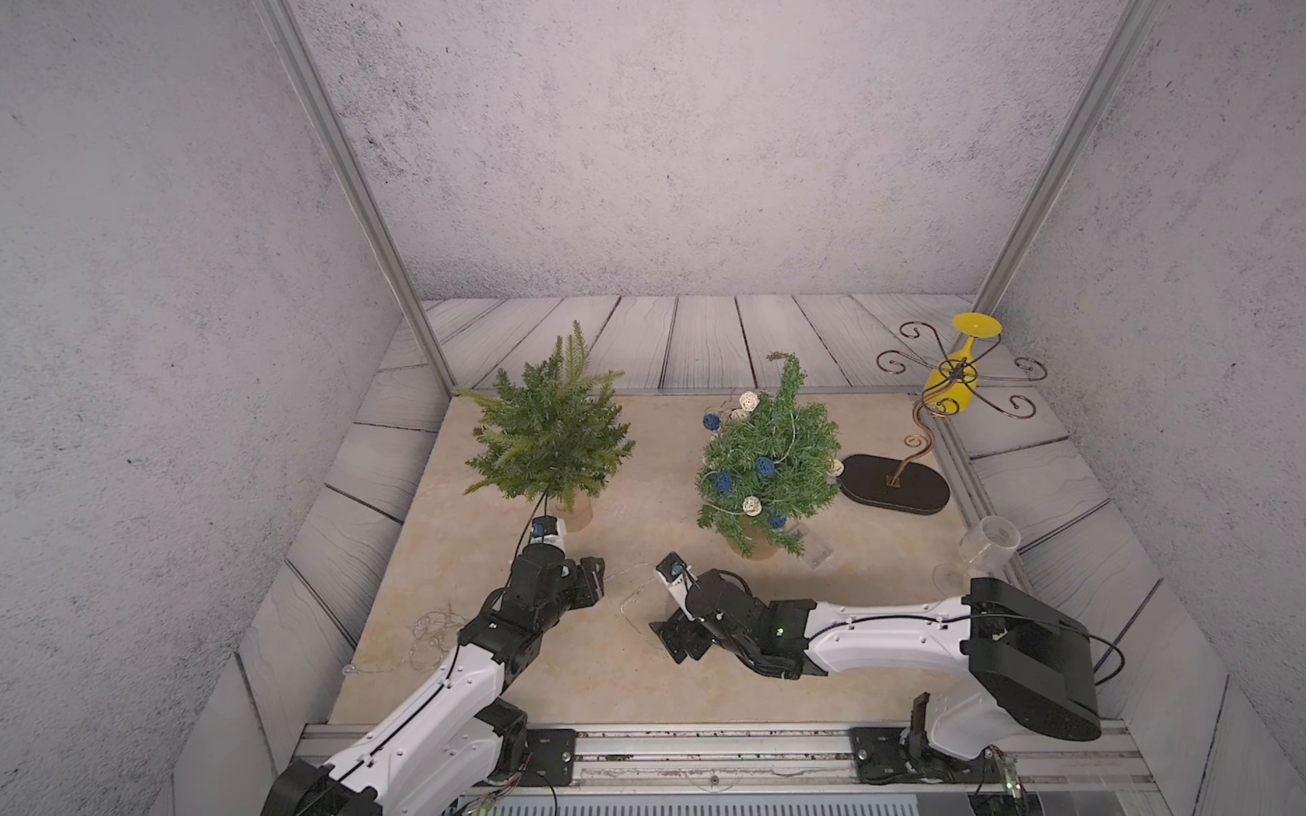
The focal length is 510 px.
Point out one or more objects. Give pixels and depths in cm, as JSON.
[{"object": "small christmas tree wooden base", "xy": [751, 537], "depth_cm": 83.5}, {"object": "yellow plastic goblet", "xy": [951, 386], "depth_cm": 84.0}, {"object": "black scroll wire stand", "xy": [958, 379], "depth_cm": 82.2}, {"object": "left fern tree wooden base", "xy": [555, 430], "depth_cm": 72.2}, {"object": "clear plastic wine glass", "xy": [991, 541], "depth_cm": 77.5}]
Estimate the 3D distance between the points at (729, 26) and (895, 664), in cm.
85.8
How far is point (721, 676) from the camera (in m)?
0.82
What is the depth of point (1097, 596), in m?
0.83
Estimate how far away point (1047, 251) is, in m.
0.92
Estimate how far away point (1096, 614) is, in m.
0.82
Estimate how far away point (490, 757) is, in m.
0.62
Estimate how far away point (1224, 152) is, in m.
0.63
